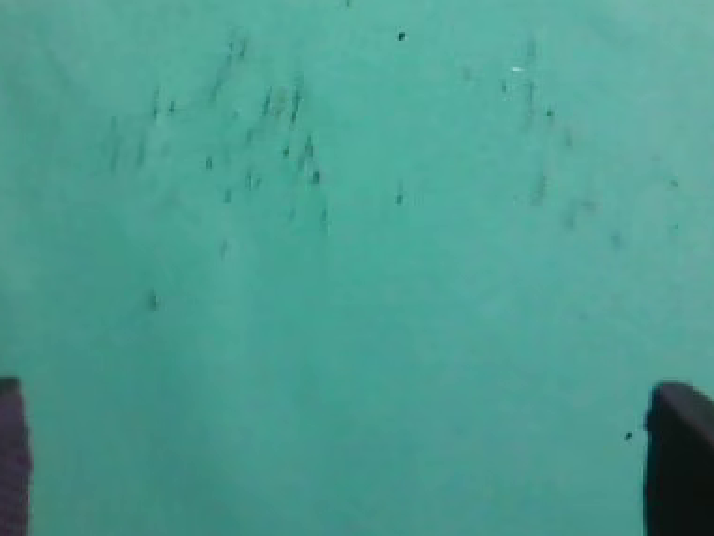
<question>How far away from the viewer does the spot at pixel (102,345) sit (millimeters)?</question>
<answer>That's 231 mm.</answer>
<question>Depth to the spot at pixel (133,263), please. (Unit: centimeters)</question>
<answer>It's about 23.3 cm away.</answer>
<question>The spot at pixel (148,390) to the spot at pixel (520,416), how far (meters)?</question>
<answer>Close to 0.091 m.</answer>
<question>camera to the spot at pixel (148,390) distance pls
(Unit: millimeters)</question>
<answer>229 mm from the camera.</answer>
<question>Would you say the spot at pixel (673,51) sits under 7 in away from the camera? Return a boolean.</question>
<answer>false</answer>
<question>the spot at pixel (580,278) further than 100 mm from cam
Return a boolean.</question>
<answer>true</answer>
